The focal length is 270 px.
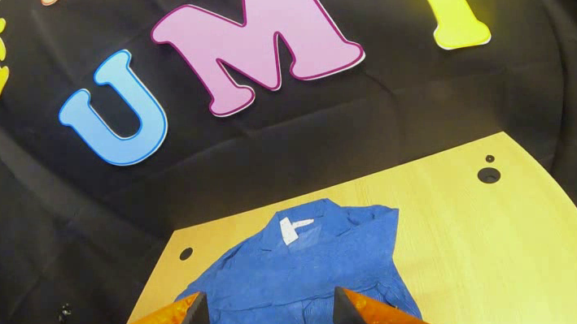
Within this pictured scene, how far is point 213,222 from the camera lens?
79.9cm

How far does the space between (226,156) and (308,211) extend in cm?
25.6

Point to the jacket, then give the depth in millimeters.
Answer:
[303, 258], 493 millimeters

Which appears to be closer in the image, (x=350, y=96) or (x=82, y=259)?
(x=350, y=96)

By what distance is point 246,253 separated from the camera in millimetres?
579

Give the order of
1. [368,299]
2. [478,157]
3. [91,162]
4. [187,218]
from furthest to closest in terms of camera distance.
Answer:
[187,218] → [91,162] → [478,157] → [368,299]

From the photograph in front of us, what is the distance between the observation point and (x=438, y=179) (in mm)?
534

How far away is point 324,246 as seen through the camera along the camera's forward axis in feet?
1.640

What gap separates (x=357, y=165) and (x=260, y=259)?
350 mm

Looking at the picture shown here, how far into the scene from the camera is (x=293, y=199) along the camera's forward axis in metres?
0.717

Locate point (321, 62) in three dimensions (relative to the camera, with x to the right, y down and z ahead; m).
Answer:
(0.067, -0.225, 0.479)

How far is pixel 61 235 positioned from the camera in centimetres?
60.7

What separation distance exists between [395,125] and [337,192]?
24.2 centimetres

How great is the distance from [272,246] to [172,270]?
34.0 centimetres

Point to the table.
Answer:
(497,258)

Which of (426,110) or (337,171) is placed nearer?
(426,110)

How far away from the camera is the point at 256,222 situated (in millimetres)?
693

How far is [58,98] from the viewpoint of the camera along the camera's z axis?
49.2 centimetres

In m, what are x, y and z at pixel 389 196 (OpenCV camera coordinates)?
(0.230, 0.084, 0.556)
